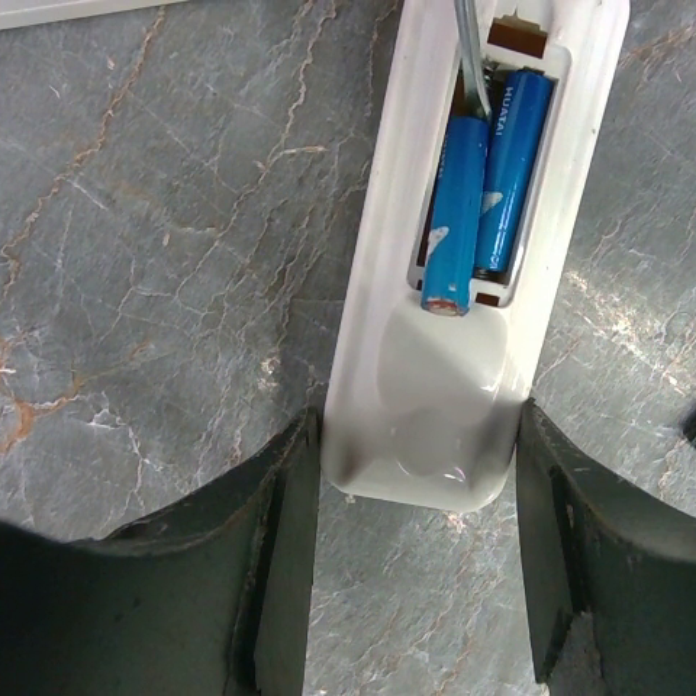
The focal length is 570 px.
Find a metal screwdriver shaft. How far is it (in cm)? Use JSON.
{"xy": [469, 50], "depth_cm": 11.5}
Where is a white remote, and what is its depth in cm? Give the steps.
Position in the image: (422, 393)
Edge pixels: (362, 220), (563, 263)
Size in pixels = sqrt((563 - 362)^2 + (263 - 220)^2) = 206 px
Real size ≈ 4.7 cm
Depth = focal length * real size / size in pixels = 570 * 4.7 / 206 = 13.0 cm
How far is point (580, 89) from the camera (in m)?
0.120
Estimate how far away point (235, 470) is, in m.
0.101
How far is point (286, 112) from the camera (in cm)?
13.6
